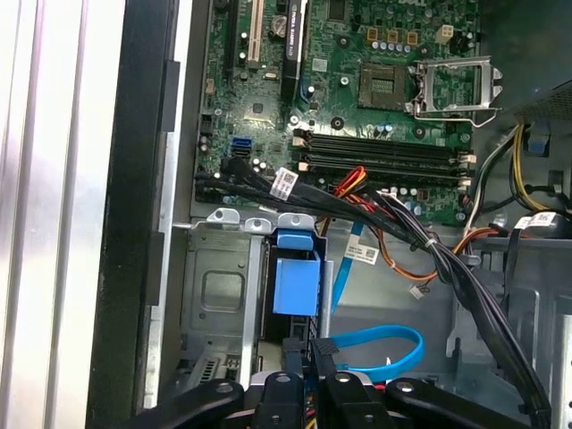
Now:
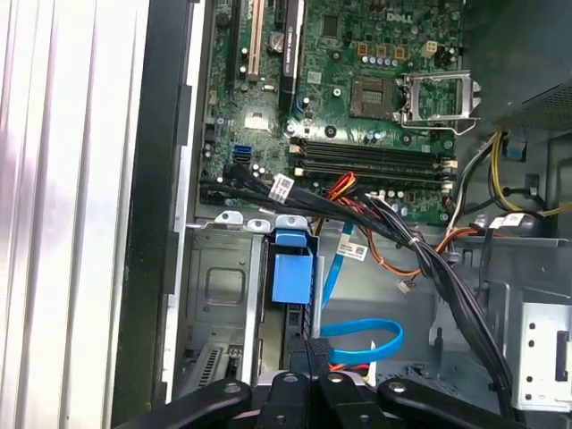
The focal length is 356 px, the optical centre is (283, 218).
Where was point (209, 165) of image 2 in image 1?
[206, 160]
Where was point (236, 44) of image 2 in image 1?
[235, 28]
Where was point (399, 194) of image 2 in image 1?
[412, 191]
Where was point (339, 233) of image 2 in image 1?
[347, 234]
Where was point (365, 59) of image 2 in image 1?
[375, 45]
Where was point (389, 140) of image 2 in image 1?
[401, 133]
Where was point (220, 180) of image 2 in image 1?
[217, 175]
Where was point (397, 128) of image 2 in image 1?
[409, 119]
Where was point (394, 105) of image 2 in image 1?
[407, 94]
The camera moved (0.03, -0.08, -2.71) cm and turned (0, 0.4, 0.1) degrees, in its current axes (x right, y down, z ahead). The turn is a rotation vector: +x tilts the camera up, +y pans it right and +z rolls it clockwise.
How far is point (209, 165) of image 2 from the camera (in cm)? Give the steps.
In image 1: (206, 160)
Lens distortion: small
Without the rotation = (206, 160) rotated by (0, -0.4, -0.1) degrees = (203, 160)
Parallax in x = 203 - 209 = -6 px, too small to triangulate
Depth ~ 33.4 cm
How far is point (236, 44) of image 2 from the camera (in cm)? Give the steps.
In image 1: (235, 28)
Lens distortion: small
Without the rotation = (235, 28) rotated by (0, -0.4, -0.1) degrees = (232, 28)
Parallax in y = 28 - 44 = -16 px
Pixels from centre = 28 - 218 = -190 px
Depth = (focal length * move down - pixels from centre * move ahead) / parallax = (356 * (-0.08) - (-190) * (-2.71)) / (-16) = (-28.48 - 514.9) / (-16) = -543.38 / (-16) = 34.0 cm
